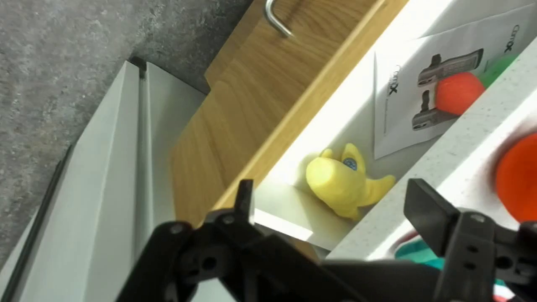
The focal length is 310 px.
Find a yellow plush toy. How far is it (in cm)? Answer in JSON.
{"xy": [340, 183], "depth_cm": 37.3}
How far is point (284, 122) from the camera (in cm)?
21.3
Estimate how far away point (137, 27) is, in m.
0.899
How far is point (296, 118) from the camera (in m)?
0.215
